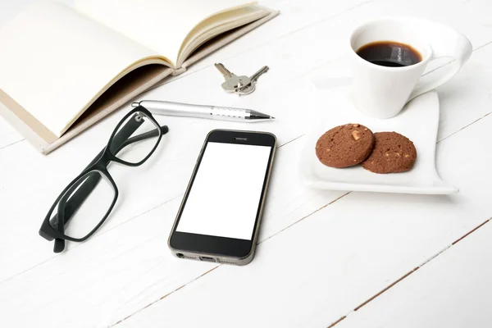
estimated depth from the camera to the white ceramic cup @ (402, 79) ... 49.6 cm
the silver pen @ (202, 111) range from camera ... 58.9 cm
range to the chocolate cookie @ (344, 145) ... 48.9 cm
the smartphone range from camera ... 50.3 cm
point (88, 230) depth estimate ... 51.5 cm
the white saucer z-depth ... 52.8 cm
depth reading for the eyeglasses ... 55.2 cm
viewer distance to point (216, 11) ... 65.0 cm
